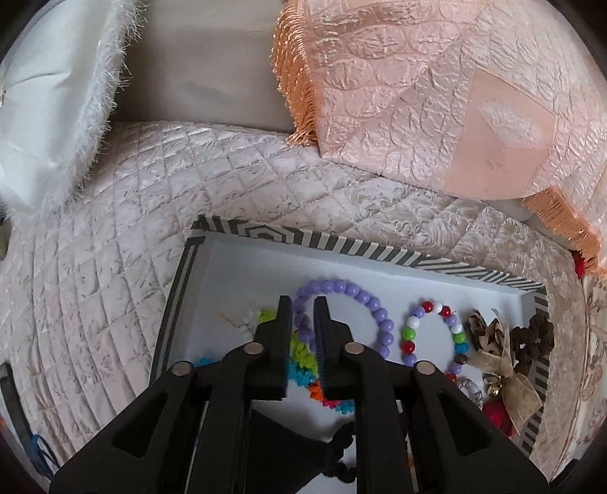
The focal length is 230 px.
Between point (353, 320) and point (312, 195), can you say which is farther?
point (312, 195)

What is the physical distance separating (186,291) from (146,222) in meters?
0.093

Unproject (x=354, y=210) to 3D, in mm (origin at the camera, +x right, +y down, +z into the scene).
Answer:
(46, -33, 194)

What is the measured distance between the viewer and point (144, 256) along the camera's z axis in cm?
16.0

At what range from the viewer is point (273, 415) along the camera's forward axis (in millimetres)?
119

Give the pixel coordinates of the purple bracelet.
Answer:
(364,300)

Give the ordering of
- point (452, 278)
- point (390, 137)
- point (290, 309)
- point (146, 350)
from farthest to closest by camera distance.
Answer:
point (390, 137)
point (452, 278)
point (146, 350)
point (290, 309)

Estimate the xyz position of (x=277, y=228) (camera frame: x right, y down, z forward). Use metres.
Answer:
(-0.013, -0.012, 0.136)

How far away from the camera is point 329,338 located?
85 mm

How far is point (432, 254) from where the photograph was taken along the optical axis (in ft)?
0.603

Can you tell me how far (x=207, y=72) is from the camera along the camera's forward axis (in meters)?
0.193

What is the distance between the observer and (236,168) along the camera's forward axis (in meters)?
0.208

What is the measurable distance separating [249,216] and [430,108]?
186 millimetres

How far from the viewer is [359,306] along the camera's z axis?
154mm

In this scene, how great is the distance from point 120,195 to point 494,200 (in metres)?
0.420

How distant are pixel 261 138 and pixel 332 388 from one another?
0.804 feet

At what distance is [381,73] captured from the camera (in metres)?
0.133
